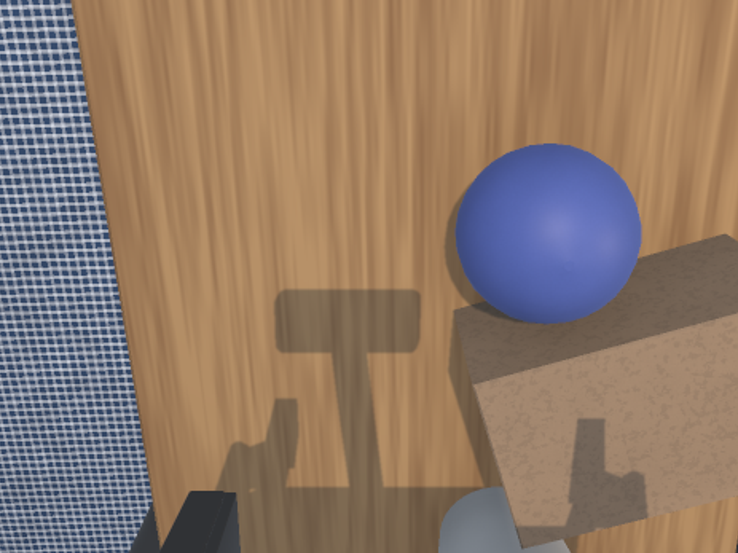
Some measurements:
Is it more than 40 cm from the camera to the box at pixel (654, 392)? No.
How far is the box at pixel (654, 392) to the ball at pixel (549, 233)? About 7.7 cm.
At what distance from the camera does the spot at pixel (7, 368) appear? Roughly 117.4 cm.
